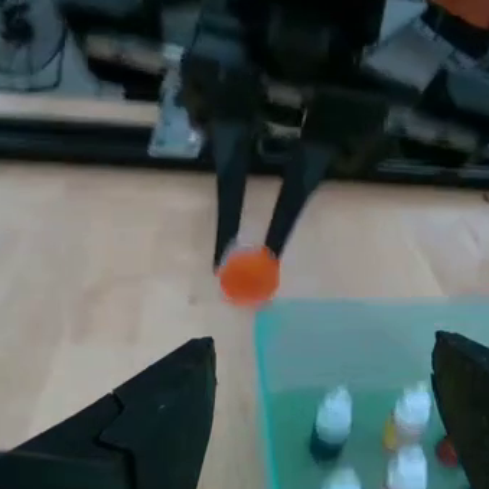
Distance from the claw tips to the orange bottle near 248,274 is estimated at 2 inches.
